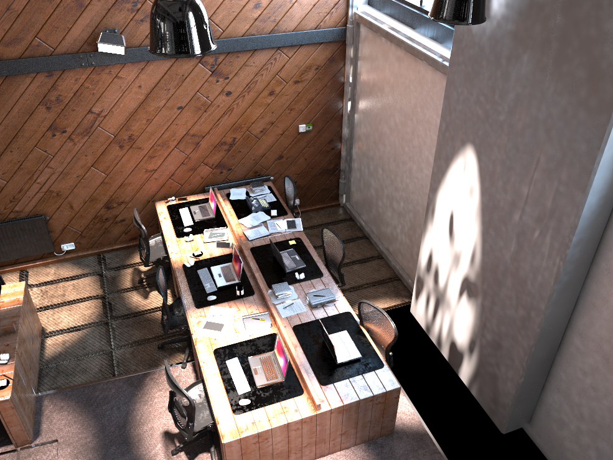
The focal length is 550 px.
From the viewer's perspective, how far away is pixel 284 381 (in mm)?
5284

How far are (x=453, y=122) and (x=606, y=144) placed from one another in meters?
1.76

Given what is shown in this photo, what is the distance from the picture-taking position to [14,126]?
6762 millimetres

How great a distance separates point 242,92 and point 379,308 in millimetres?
3684

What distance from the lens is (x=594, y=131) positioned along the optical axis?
12.2 ft

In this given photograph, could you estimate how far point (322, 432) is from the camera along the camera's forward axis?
5205 millimetres

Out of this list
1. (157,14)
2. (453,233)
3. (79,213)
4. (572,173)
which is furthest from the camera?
(79,213)

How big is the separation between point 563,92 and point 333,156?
4974 millimetres

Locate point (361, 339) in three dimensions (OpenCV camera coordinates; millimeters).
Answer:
(570, 1139, 5735)

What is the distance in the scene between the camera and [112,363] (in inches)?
253

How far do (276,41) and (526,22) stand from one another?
389 cm

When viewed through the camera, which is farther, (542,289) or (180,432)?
(180,432)

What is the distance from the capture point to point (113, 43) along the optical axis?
6411mm

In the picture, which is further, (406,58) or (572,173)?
(406,58)

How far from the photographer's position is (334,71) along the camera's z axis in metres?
7.88

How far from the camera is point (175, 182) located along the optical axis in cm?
796

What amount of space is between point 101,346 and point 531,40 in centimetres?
560

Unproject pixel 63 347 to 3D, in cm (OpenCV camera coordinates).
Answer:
(-291, 140, 662)

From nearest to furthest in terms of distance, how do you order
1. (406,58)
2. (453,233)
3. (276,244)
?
(453,233) < (406,58) < (276,244)

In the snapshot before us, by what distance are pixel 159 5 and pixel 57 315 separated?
4931mm

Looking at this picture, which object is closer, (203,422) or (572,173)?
(572,173)

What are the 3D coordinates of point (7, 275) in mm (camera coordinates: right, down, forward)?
(-4164, 632, 7696)

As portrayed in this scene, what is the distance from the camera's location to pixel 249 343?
568 centimetres
